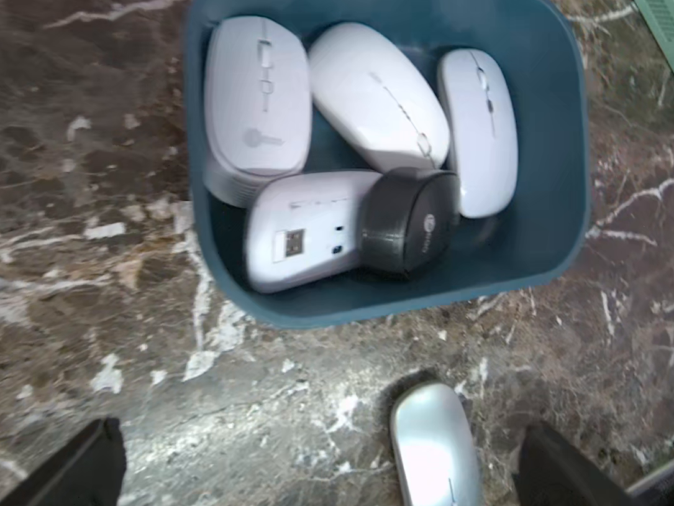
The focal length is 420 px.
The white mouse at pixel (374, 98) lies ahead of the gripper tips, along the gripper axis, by 7in.
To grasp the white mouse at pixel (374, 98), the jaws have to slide right.
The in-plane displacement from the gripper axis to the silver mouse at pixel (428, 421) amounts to 3in to the right and 6in down.
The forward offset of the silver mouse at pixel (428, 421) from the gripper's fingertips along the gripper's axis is 5in.
